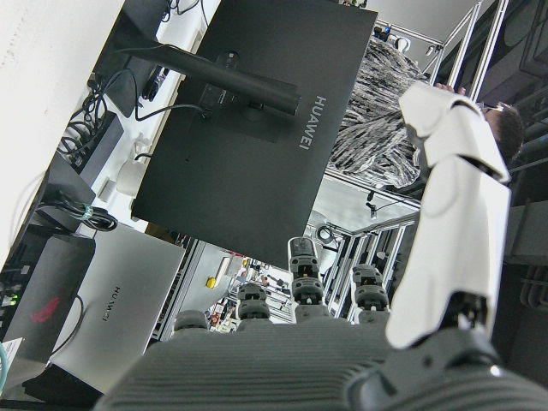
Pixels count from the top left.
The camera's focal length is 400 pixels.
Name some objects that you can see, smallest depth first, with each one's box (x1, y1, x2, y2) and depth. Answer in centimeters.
black cable: [37, 193, 117, 231]; 66.7 cm
black monitor: [133, 0, 376, 267]; 71.2 cm
silver laptop: [51, 224, 184, 392]; 80.5 cm

